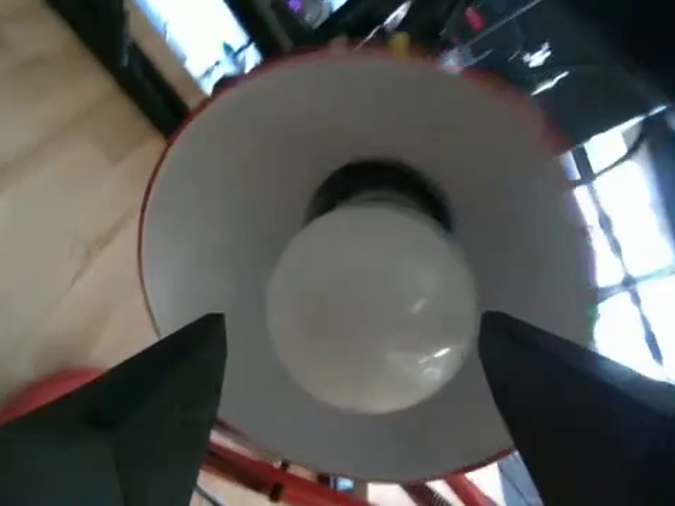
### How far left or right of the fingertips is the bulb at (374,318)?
right: 0.5 centimetres

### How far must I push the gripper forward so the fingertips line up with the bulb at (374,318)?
0.7 centimetres

